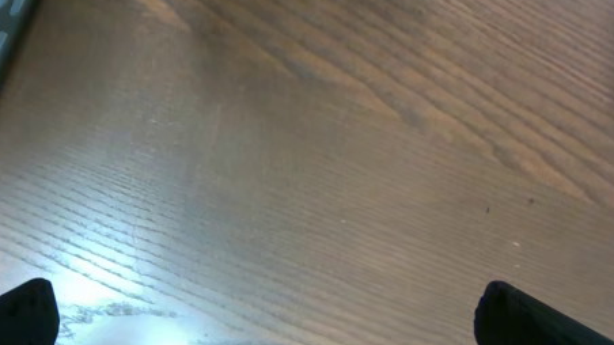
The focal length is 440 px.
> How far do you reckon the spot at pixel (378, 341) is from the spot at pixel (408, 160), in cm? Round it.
About 14 centimeters apart.
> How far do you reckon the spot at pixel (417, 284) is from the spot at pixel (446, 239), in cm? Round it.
About 4 centimeters apart.
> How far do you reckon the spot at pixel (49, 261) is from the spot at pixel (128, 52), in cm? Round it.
About 14 centimeters apart.
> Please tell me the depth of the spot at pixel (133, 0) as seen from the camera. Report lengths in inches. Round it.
I'd say 11 inches.
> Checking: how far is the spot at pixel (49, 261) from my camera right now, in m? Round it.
The spot at pixel (49, 261) sits about 0.27 meters away.
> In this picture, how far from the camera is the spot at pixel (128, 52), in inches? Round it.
Approximately 11 inches.
